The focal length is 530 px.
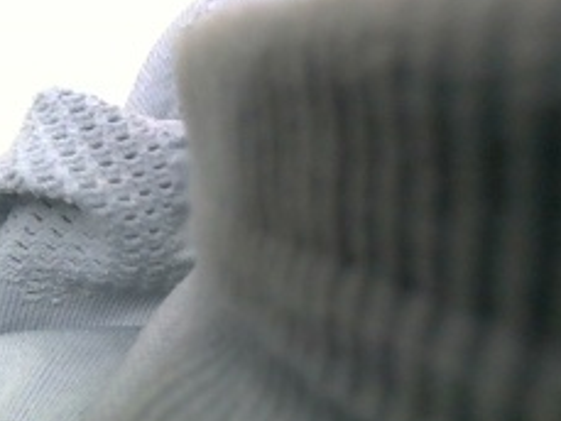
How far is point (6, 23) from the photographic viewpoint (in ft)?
0.502

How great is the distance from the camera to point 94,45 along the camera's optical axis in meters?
0.153

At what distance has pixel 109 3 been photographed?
157 mm

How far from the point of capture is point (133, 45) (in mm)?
154

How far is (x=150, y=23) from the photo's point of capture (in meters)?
0.156

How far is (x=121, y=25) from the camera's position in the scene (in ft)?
0.510

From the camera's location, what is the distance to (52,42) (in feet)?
0.500

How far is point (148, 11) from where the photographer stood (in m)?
0.158

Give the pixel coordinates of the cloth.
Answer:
(442, 263)

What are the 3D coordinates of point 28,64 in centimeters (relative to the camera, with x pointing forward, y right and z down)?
(15.0, -7.1, -4.1)
